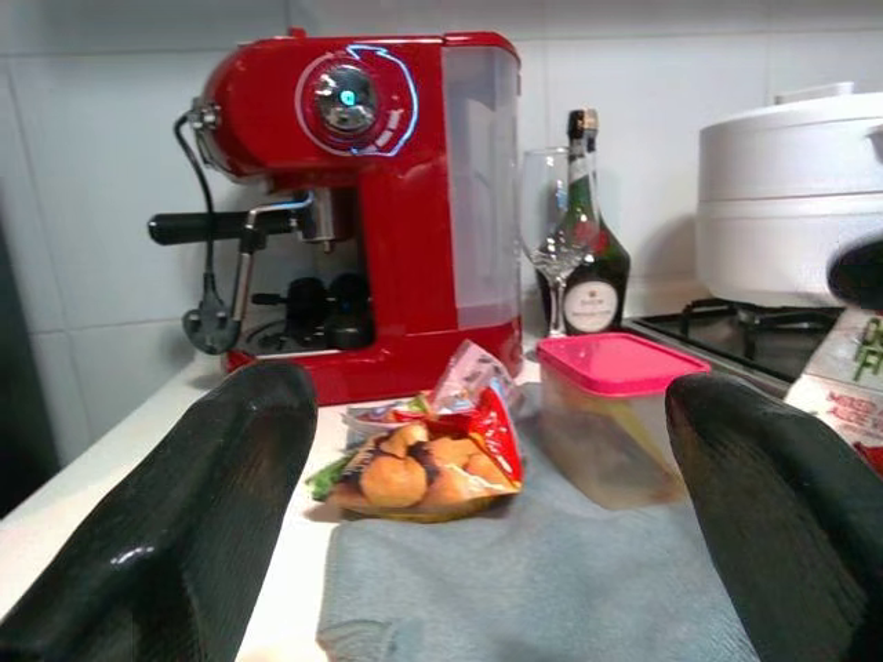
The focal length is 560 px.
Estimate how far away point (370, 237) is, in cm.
43.6
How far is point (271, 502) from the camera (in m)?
0.082
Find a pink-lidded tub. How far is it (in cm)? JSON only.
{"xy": [604, 379], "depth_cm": 25.5}
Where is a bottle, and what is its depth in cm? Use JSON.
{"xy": [596, 283], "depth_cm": 56.8}
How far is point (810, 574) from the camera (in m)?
0.063
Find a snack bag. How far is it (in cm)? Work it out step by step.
Pixel: (433, 469)
Edges: (343, 508), (515, 436)
Size in the image = sqrt((515 - 343)^2 + (508 - 436)^2) = 186 px
True size ≈ 8.6 cm
Depth = focal length * true size / size in the image = 560 * 8.6 / 186 = 25.9 cm
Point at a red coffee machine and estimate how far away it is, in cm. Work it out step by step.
Pixel: (384, 134)
Edges: (333, 37), (337, 401)
Size in the image = sqrt((337 - 333)^2 + (401 - 37)^2) = 364 px
True size ≈ 27.1 cm
Depth = focal length * true size / size in the image = 560 * 27.1 / 364 = 41.7 cm
